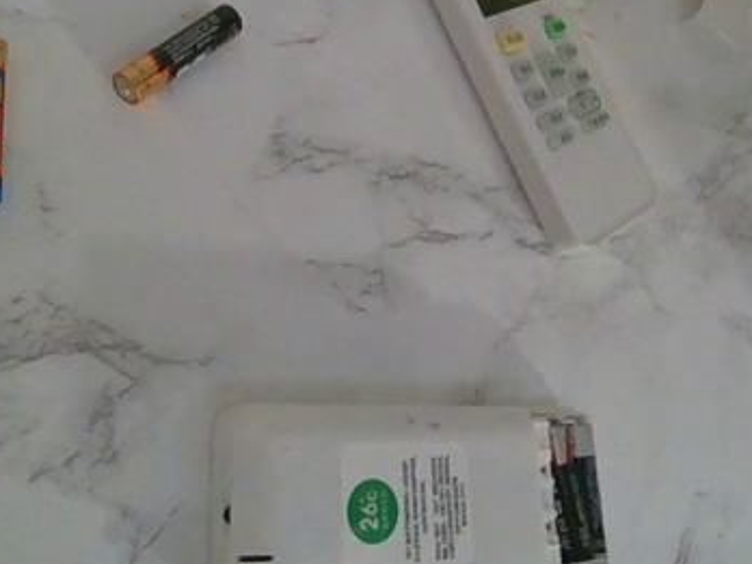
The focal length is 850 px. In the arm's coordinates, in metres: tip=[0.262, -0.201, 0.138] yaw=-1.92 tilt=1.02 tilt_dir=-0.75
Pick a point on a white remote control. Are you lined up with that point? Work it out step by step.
White remote control: at (379, 517)
Where the gripper would land, going straight down: (61, 477)
Offset right in the image ≈ 0.077 m
Offset up in the image ≈ -0.006 m
Image right, in the arm's axes = (cos(yaw), sin(yaw)) = (cos(-1.92), sin(-1.92)) = (-0.342, -0.940)
Image up, in the arm's axes = (-sin(yaw), cos(yaw)) = (0.940, -0.342)
Move = offset right × image right + offset up × image up = 0.077 × (-0.342, -0.940) + (-0.006) × (0.940, -0.342) = (-0.032, -0.070) m
Target = tip + move = (0.262, -0.201) + (-0.032, -0.070) = (0.230, -0.271) m
Distance to move = √((-0.032)² + (-0.070)²) = 0.077 m
Lined up (within 0.02 m)? 0.077 ≥ 0.02, so no
